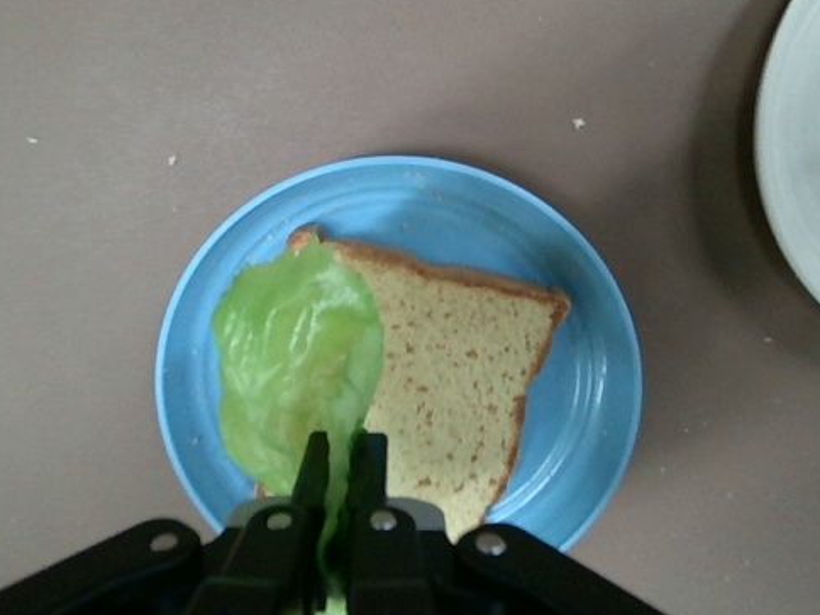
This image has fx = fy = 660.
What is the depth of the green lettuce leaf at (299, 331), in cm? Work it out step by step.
True span ≈ 6.7 cm
Edge pixels: (256, 480), (325, 246)
Apparent span = √((325 − 256)² + (480 − 246)²) = 244 px
Distance = focal length × true span / apparent span = 660 × 6.7 / 244 = 18.1 cm
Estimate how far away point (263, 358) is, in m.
0.172
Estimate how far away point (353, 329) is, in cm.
17.1
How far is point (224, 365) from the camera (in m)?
0.181
